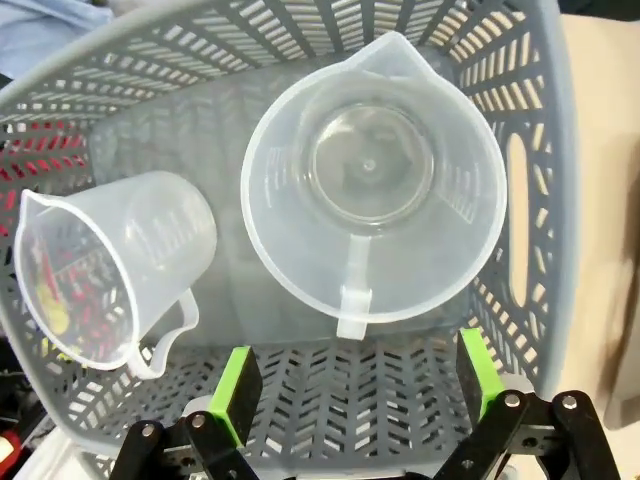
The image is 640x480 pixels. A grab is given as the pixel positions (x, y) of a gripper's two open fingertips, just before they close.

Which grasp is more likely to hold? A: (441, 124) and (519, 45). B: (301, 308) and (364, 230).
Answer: B

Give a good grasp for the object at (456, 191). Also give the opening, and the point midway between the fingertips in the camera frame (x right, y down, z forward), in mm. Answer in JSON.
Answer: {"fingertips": [[230, 162], [321, 162]], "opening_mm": 40, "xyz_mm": [-21, -36, 152]}

